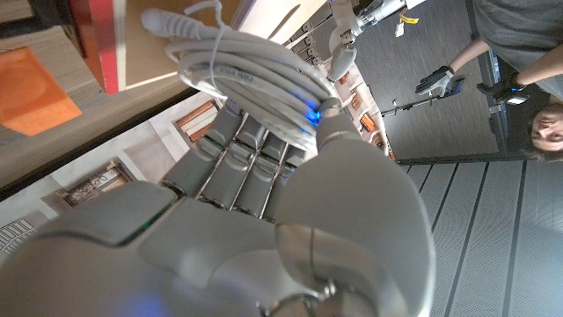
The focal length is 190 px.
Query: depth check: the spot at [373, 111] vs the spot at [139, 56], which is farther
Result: the spot at [373, 111]
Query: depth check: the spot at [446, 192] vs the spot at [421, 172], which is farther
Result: the spot at [421, 172]
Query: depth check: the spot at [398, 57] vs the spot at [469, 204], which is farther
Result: the spot at [398, 57]
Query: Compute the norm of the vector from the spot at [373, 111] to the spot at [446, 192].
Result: approximately 105 centimetres
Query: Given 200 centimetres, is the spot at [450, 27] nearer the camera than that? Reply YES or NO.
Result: YES
